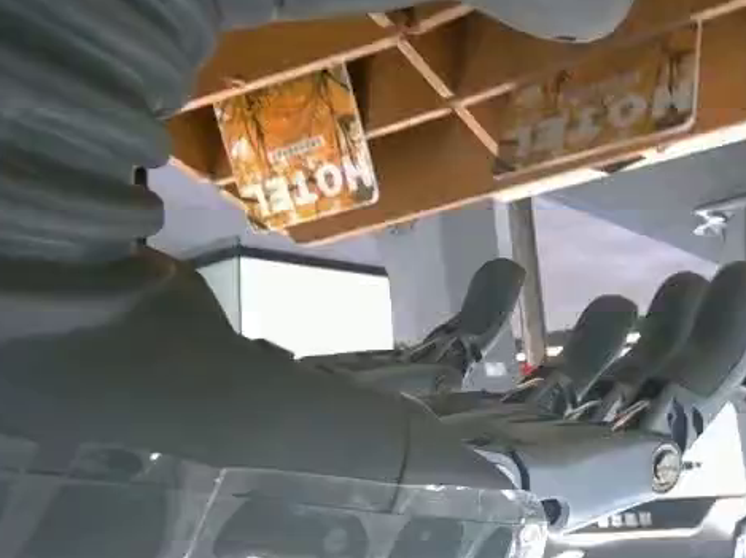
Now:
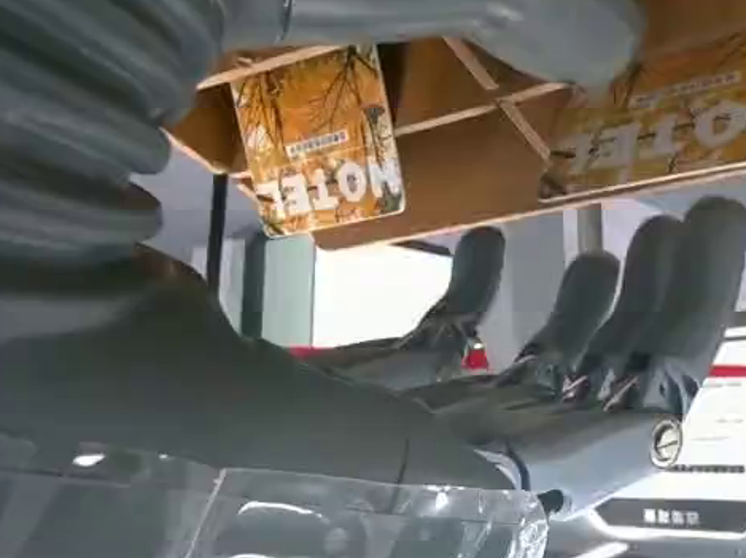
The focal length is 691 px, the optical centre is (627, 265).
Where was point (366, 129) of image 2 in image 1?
[340, 134]
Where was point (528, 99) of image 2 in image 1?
[477, 103]
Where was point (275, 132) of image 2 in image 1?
[257, 142]
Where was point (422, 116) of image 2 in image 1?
[388, 120]
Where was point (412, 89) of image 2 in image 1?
[379, 100]
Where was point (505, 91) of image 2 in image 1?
[457, 97]
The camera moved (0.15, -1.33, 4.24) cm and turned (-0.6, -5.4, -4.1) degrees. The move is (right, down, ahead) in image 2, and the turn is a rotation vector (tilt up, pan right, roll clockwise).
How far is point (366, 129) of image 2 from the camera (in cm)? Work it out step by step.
Match in image 1: (340, 134)
Lens distortion: small
Without the rotation = (340, 134) rotated by (0.6, 5.4, 4.1) degrees = (423, 114)
Parallax in x = 423 - 366 = 57 px
Pixels from centre = 423 - 627 = -204 px
Depth = (focal length * move right - pixels from centre * move ahead) / parallax = (691 * 0.15 - (-204) * 4.24) / 57 = (103.65 - (-864.96)) / 57 = 968.61 / 57 = 17.0 cm
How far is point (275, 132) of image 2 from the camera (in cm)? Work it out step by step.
Match in image 1: (257, 142)
Lens distortion: small
Without the rotation = (257, 142) rotated by (0.6, 5.4, 4.1) degrees = (346, 117)
Parallax in x = 346 - 275 = 71 px
Pixels from centre = 346 - 627 = -281 px
Depth = (focal length * move right - pixels from centre * move ahead) / parallax = (691 * 0.15 - (-281) * 4.24) / 71 = (103.65 - (-1191.44)) / 71 = 1295.09 / 71 = 18.2 cm
